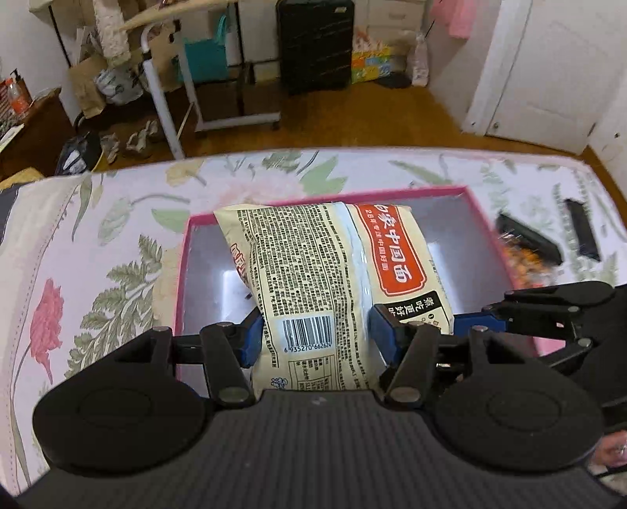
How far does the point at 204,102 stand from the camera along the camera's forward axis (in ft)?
3.981

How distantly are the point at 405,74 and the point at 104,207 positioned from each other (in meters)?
1.715

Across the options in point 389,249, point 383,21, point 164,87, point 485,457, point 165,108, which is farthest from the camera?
point 383,21

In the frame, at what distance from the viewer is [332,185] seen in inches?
16.46

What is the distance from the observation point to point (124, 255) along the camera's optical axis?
14.03 inches

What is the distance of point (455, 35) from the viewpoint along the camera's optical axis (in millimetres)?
977

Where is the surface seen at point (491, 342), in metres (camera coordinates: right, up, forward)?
(0.059, -0.034, 0.082)

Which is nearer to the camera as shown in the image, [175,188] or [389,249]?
[389,249]

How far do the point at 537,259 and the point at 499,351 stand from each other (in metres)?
0.358

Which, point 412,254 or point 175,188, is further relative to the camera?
point 175,188

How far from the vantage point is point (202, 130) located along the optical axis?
117.7 cm

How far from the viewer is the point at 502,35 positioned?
31.05 inches

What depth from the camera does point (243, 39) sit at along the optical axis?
1.217 m

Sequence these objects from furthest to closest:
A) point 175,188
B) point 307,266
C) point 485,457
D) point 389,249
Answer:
point 175,188 > point 389,249 > point 307,266 > point 485,457

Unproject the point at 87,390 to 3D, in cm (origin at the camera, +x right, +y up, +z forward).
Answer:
(-5.6, -3.6, 4.8)

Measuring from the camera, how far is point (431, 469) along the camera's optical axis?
0.036 meters

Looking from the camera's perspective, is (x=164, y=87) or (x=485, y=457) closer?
(x=485, y=457)

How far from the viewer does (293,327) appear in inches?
5.45

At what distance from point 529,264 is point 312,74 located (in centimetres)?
135.6

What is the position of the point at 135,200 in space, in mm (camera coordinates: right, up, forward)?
(-299, 70, 413)

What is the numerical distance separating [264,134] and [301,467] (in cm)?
126.6

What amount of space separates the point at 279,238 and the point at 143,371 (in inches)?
4.26

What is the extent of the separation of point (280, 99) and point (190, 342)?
1487mm
